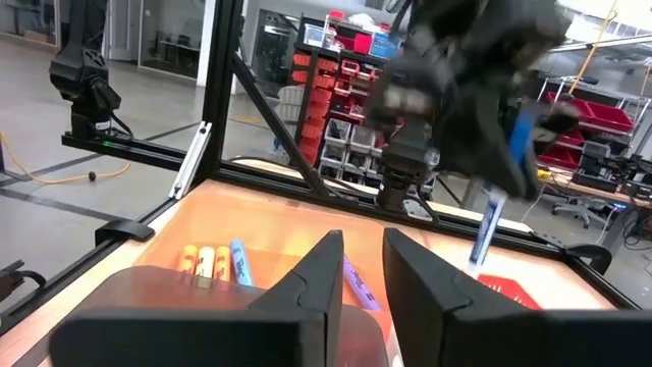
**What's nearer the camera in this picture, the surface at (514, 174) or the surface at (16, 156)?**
the surface at (514, 174)

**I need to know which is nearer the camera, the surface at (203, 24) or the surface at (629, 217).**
the surface at (629, 217)

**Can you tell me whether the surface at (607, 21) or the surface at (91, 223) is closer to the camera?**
the surface at (91, 223)

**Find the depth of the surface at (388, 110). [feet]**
~0.8 ft

